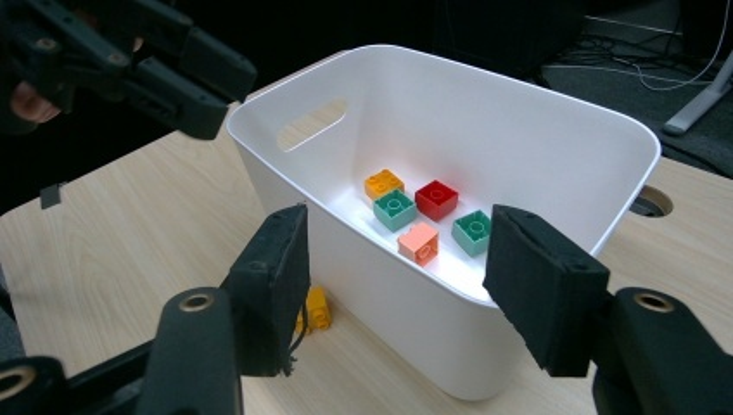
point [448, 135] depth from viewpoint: 35.8 centimetres
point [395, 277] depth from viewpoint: 19.6 centimetres
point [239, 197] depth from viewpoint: 44.1 centimetres
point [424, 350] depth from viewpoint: 23.5 centimetres
